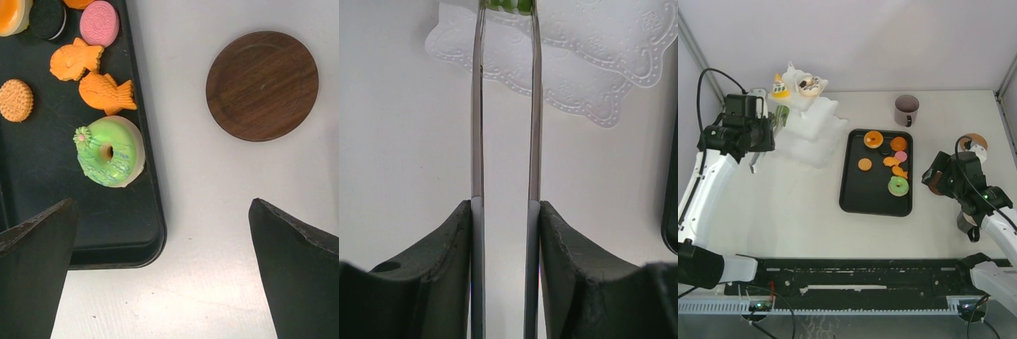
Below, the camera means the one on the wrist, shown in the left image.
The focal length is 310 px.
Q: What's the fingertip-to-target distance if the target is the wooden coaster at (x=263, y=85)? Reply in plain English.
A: It's 15.2cm.
